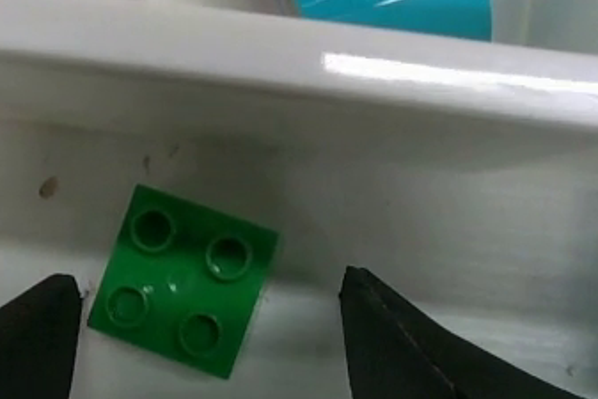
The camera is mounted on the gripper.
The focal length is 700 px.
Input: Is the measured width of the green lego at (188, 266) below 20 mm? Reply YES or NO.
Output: NO
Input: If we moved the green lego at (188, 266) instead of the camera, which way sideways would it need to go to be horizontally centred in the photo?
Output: right
